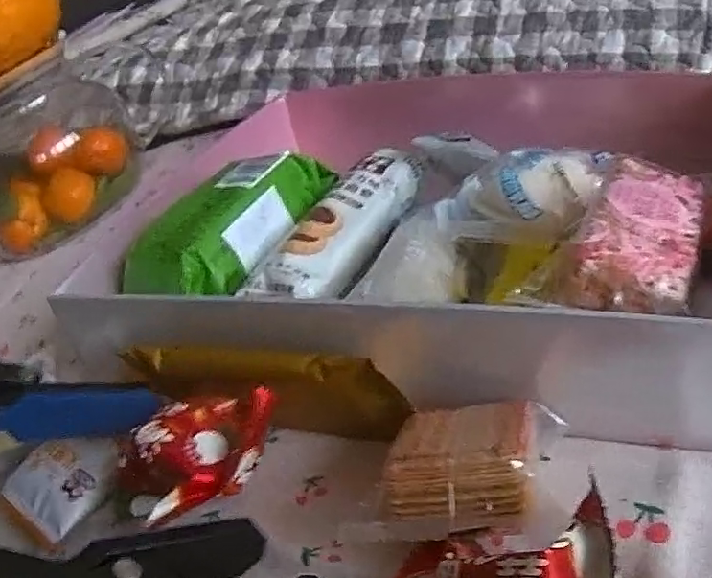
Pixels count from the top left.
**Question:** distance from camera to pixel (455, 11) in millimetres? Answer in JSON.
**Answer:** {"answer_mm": 429}

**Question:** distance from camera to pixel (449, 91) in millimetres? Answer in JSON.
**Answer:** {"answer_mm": 360}

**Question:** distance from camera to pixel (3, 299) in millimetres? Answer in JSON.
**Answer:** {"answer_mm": 431}

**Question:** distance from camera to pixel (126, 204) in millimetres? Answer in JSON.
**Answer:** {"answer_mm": 485}

